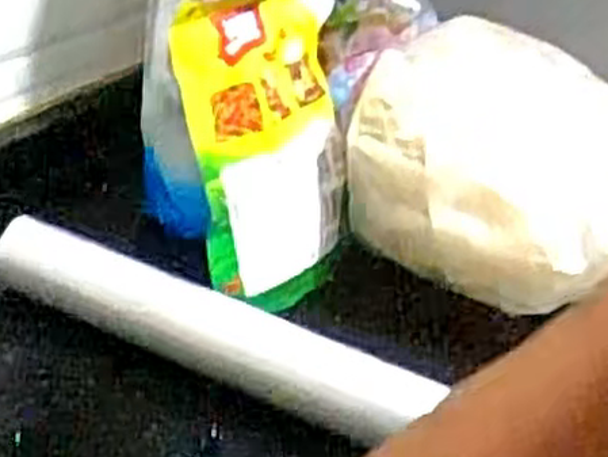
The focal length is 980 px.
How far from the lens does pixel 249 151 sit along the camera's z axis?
59.2cm

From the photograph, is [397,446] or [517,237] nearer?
[397,446]

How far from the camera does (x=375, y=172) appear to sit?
0.60 metres

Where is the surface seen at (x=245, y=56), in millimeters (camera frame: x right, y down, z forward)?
(-34, -101, 573)

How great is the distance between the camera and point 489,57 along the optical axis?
675 mm

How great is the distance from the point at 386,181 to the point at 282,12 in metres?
0.12

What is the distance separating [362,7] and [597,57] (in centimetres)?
32.1

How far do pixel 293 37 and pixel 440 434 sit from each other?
12.50 inches

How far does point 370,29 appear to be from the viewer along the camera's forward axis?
74.4 cm

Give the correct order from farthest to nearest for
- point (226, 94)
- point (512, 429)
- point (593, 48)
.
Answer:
1. point (593, 48)
2. point (226, 94)
3. point (512, 429)

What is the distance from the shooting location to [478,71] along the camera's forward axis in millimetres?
665

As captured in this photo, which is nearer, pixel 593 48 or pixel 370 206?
pixel 370 206

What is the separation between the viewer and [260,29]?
59.8 centimetres

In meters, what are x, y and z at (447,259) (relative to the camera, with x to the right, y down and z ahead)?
(0.084, 0.018, 0.609)

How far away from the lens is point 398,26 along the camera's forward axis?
2.457 feet

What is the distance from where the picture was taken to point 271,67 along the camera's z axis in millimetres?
591

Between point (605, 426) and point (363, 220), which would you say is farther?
point (363, 220)

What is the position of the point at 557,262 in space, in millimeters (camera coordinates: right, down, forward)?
(141, 19, 585)

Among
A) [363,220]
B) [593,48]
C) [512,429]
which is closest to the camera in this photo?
[512,429]

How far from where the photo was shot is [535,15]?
873 mm

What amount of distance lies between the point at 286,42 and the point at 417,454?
12.51 inches

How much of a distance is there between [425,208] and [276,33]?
0.14 m

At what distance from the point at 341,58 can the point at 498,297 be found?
0.777 feet
